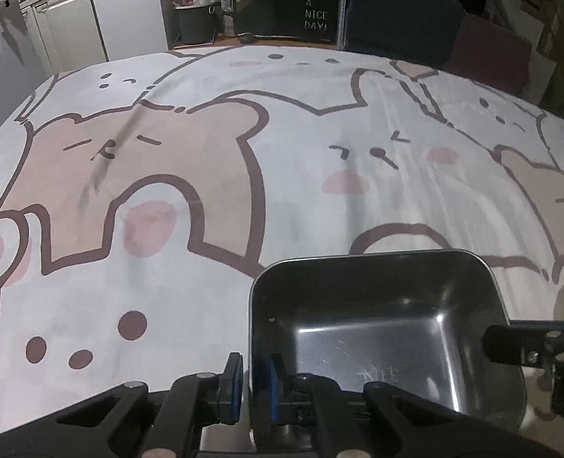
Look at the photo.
Prompt: What's the z-distance of the rectangular steel tray @ (368,316) from the camera?
Response: 192 mm.

Prompt: hey which is further back, pixel (505,223) or pixel (342,58)
Response: Pixel (342,58).

Prompt: distance from camera to the bear-print tablecloth @ (213,161)?
Response: 305 mm.

Prompt: What depth would a depth sensor at the camera report for pixel (358,135)?
Response: 345 mm.

Prompt: Need depth of pixel (498,159) from the camera.
Response: 354 mm.

Prompt: Pixel (209,22) closer than 830 mm to the lens? Write 1 for yes and 0 for no.
Response: 0

Prompt: Give the depth of pixel (177,363) relative to the camera.
Response: 186 mm.

Prompt: Let me know the depth of pixel (266,41).
Response: 1863 mm.

